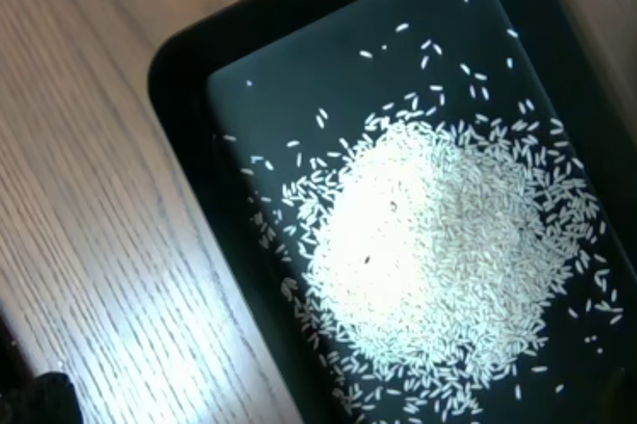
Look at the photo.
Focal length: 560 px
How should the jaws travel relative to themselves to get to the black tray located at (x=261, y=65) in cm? 3.9 cm left; 1.1 cm up; 21.9 cm forward
